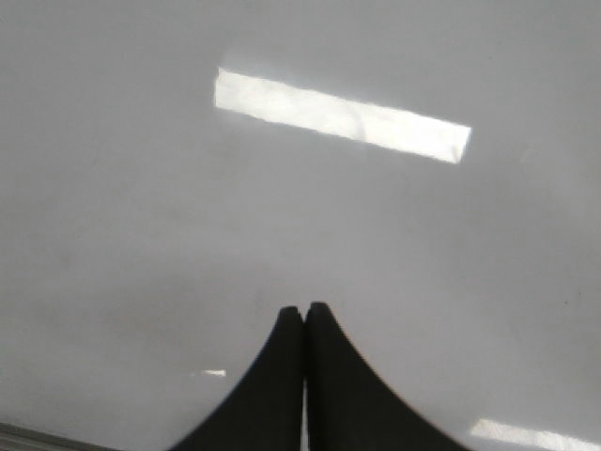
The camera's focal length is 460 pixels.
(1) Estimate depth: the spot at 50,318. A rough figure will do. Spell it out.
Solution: Eighteen centimetres.
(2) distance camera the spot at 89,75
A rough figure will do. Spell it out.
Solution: Twenty-one centimetres.
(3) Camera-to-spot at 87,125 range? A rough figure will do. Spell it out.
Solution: Twenty centimetres.
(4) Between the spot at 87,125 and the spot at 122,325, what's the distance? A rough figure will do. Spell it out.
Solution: Nine centimetres.
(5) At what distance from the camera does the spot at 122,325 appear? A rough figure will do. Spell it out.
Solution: Eighteen centimetres.
